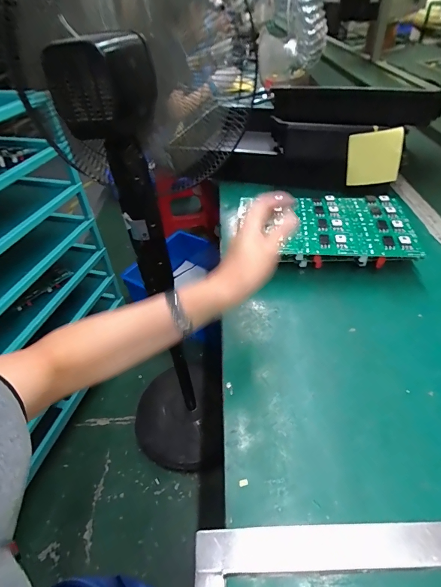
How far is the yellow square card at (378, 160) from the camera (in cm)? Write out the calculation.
Edges: (375, 130), (375, 184)
Physical size ≈ 10.8 cm
Apparent size = 184 − 130 = 54 px
Focal length ≈ 330 px
Distance from the camera = focal length × physical size / apparent size = 330 × 10.8 / 54 = 66.0 cm
